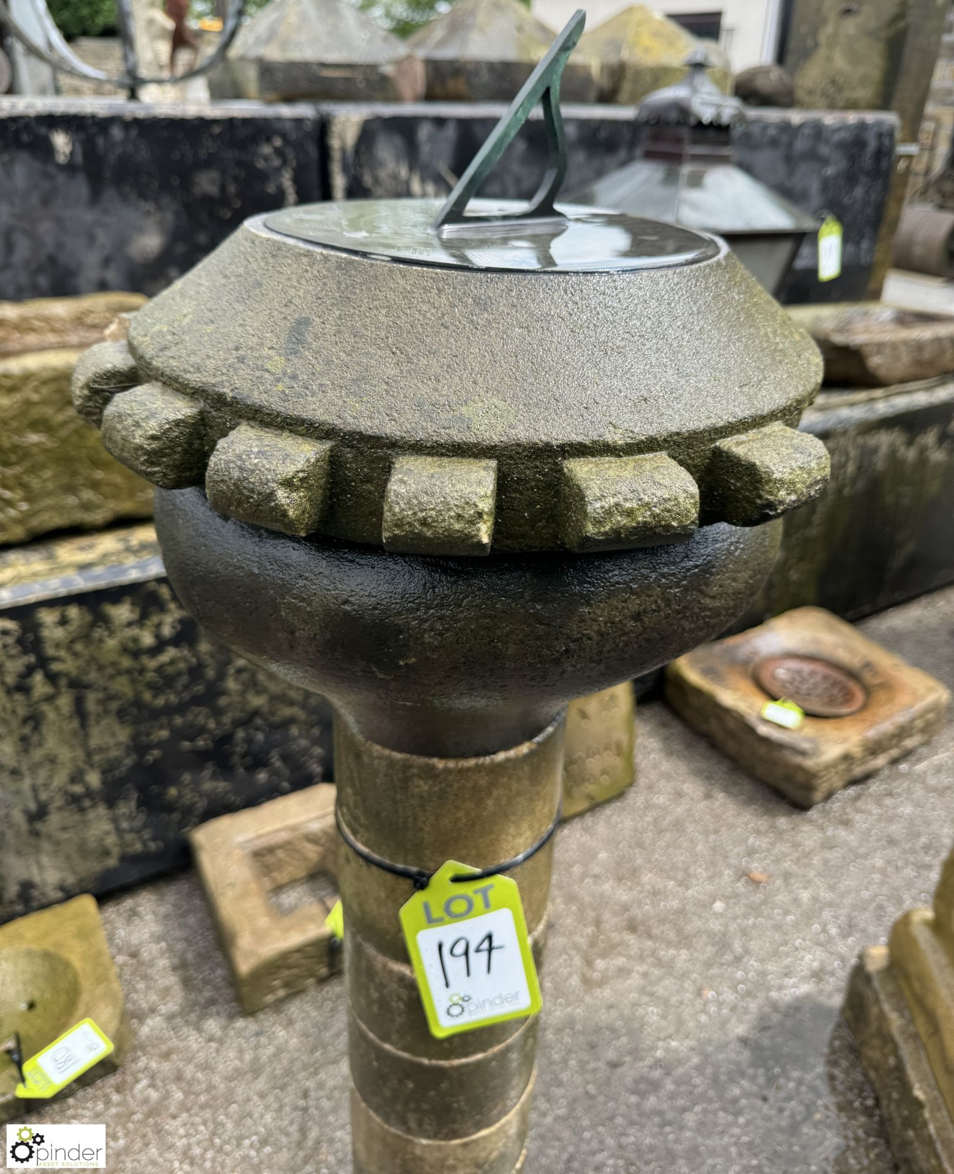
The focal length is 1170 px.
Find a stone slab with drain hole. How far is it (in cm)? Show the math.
Pixel: (823, 687)
Opposite edges: (666, 685), (941, 719)
Size in the image = √((941 - 666)² + (719 - 685)²) = 277 px
Physical size ≈ 41.3 cm
Depth = focal length · physical size / size in the image = 1170 · 41.3 / 277 = 174.4 cm
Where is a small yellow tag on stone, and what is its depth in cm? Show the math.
Pixel: (471, 952)
Opposite edges: (450, 861), (488, 1025)
Size in the image = √((488 - 450)² + (1025 - 861)²) = 168 px
Physical size ≈ 11.8 cm
Depth = focal length · physical size / size in the image = 1170 · 11.8 / 168 = 82.2 cm
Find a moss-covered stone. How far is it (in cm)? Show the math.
Pixel: (626, 502)
Opposite edges: (562, 505), (698, 499)
Size in the image = √((698 - 562)² + (505 - 499)²) = 136 px
Physical size ≈ 7.3 cm
Depth = focal length · physical size / size in the image = 1170 · 7.3 / 136 = 62.8 cm
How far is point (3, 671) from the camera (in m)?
1.243
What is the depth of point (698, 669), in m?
1.794
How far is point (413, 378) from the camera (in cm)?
64.8
